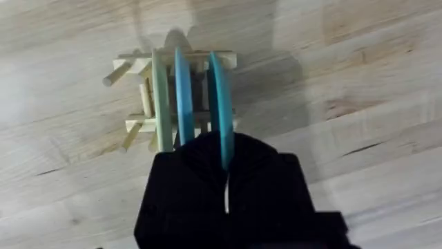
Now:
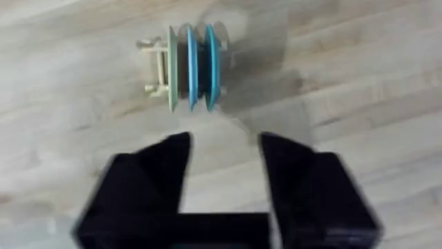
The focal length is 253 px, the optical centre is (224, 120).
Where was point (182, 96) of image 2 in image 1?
[176, 130]
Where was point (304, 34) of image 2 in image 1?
[342, 41]
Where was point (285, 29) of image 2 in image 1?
[317, 34]
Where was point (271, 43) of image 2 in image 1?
[297, 54]
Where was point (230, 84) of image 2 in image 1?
[240, 110]
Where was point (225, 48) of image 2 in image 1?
[234, 65]
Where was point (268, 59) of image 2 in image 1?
[292, 76]
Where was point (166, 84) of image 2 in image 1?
[153, 116]
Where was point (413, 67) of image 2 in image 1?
out of view
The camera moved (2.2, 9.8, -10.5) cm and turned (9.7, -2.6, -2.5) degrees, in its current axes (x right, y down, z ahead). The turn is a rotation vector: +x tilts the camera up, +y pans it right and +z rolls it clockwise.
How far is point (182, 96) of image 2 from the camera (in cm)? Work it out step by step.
Same point in image 1: (176, 130)
Lens distortion: small
Without the rotation = (176, 130) rotated by (-9.7, 2.6, 2.5) degrees = (186, 171)
Disparity in y = 171 − 96 = 75 px
Pixels from centre = 171 − 120 = 51 px
Depth = (focal length × move down − pixels from centre × move ahead) ÷ disparity = (253 × 9.8 − 51 × (-10.5)) ÷ 75 = (2479.4 − (-535.5)) ÷ 75 = 3014.9 ÷ 75 = 40.2 cm
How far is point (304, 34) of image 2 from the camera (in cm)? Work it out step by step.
Same point in image 1: (342, 41)
Lens distortion: small
Without the rotation = (342, 41) rotated by (-9.7, 2.6, 2.5) degrees = (354, 90)
Disparity in y = 90 − 34 = 56 px
Pixels from centre = 90 − 120 = -30 px
Depth = (focal length × move down − pixels from centre × move ahead) ÷ disparity = (253 × 9.8 − (-30) × (-10.5)) ÷ 56 = (2479.4 − 315) ÷ 56 = 2164.4 ÷ 56 = 38.6 cm
